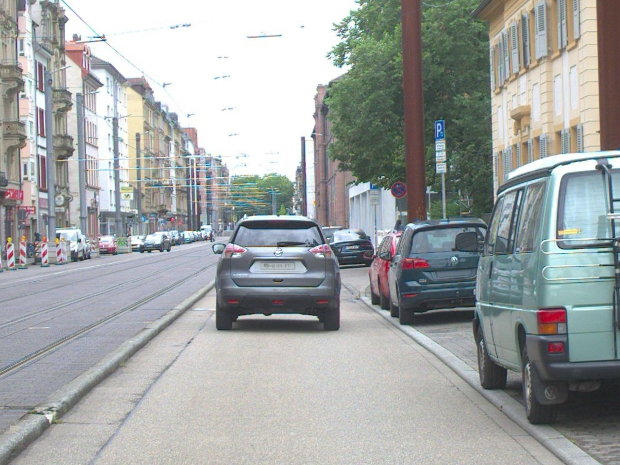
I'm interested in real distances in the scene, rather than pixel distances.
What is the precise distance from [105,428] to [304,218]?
13.0 metres

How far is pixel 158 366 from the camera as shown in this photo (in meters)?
20.3

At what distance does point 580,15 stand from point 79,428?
29.8m

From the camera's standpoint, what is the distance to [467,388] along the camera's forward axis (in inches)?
693

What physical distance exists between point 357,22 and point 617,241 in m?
53.5

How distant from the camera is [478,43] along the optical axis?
5997 centimetres

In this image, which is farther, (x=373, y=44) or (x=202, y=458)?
(x=373, y=44)

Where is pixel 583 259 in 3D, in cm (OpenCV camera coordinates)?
(193, 19, 1302)

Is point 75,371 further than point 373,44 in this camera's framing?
No

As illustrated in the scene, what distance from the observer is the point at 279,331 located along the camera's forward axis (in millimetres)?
26986

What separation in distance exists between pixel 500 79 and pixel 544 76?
14.4m

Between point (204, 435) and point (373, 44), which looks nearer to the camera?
point (204, 435)

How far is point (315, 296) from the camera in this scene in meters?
25.8

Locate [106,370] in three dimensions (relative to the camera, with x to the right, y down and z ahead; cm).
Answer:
(-201, 135, 1825)

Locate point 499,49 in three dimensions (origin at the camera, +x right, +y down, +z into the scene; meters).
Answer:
(6.21, -5.94, 60.62)

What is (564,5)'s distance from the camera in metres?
44.4

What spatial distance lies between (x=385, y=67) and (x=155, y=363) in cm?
4173

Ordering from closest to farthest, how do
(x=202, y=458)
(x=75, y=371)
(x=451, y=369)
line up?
(x=202, y=458) < (x=75, y=371) < (x=451, y=369)

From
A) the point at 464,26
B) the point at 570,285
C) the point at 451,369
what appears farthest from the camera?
the point at 464,26

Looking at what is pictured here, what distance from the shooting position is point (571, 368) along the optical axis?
12963 millimetres

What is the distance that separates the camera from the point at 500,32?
201 feet

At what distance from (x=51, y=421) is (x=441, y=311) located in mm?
15706

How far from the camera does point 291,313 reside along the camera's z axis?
26.1 m
